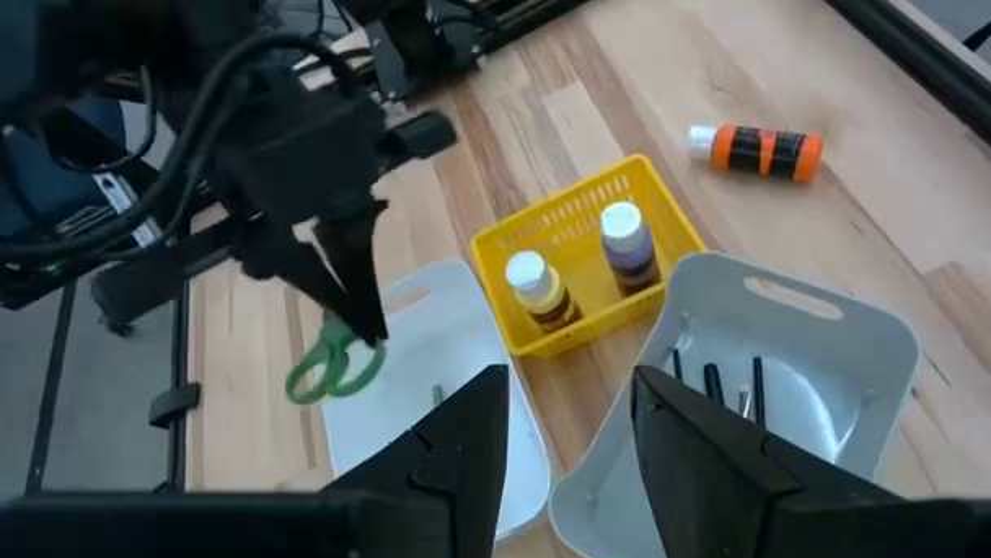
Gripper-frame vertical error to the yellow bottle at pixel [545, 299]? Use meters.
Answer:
0.072 metres down
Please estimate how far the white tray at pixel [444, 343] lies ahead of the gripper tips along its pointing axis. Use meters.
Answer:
0.319 metres
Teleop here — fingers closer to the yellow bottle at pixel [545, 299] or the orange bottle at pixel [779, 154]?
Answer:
the yellow bottle
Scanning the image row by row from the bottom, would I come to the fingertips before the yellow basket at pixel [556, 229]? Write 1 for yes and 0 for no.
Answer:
1
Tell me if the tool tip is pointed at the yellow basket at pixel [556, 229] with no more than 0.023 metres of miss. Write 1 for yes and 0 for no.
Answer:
0
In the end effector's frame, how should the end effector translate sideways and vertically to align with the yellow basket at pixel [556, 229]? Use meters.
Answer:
0.017 metres right, then 0.047 metres down
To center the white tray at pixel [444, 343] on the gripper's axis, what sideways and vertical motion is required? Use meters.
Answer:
0.078 metres left, then 0.143 metres down
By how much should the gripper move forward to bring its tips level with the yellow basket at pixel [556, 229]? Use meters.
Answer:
0.340 metres
